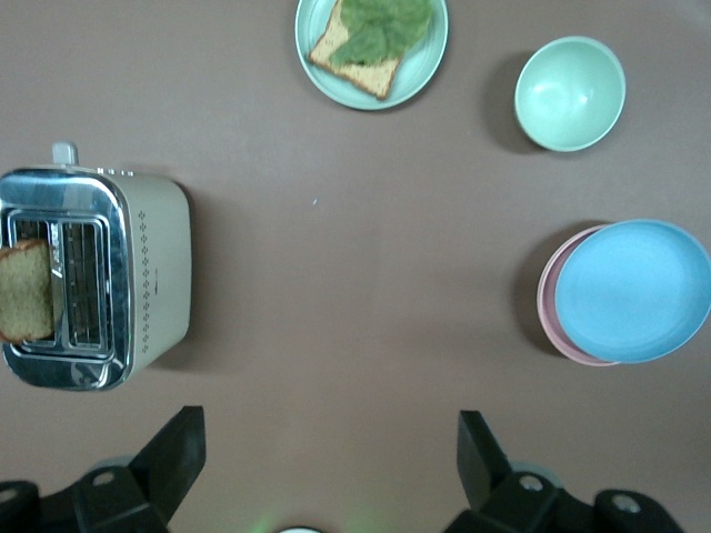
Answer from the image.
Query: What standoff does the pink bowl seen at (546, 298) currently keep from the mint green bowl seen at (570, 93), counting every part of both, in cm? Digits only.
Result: 10.9
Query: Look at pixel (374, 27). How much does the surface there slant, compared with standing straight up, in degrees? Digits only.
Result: 75
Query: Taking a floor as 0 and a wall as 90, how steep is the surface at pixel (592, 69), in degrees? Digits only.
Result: 38
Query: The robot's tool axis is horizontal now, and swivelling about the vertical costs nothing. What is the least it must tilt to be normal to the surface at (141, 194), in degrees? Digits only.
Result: 1
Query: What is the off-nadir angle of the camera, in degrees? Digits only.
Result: 9
